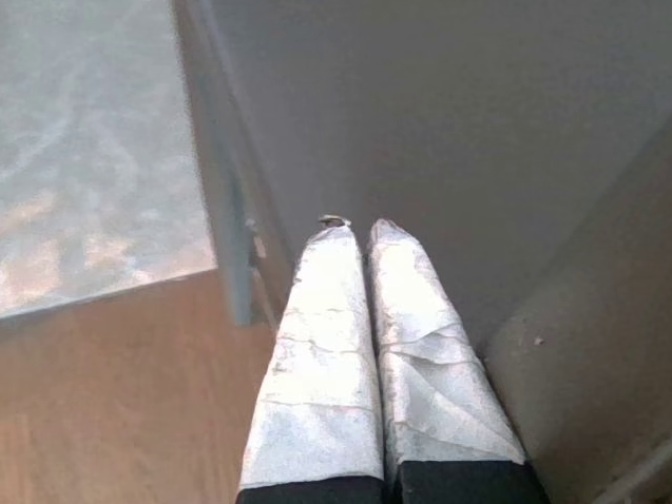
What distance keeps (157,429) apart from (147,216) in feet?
0.98

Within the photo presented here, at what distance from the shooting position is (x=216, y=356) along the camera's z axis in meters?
0.83

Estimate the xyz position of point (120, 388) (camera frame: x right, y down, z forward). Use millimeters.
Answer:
(-258, 163, 806)

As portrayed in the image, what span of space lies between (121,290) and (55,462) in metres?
0.23

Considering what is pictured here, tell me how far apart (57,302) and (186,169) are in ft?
0.84

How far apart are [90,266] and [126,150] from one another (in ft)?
0.63

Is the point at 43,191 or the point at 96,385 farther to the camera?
the point at 43,191

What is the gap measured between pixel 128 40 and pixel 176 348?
54.3cm

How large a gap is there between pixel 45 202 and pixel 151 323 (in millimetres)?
244

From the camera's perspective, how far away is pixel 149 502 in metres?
0.74

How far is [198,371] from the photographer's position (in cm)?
82.2

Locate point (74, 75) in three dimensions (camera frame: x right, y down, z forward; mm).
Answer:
(-406, -274, 1054)

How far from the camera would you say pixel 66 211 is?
0.93 m

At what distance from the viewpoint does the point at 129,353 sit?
829mm

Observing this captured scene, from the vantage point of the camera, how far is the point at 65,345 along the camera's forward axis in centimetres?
82.9

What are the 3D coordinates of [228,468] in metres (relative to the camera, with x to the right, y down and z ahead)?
(-0.123, 0.246, 0.767)

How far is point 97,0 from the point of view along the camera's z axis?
3.745 ft

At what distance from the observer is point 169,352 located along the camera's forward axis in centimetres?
83.2

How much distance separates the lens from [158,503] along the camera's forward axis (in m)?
0.74
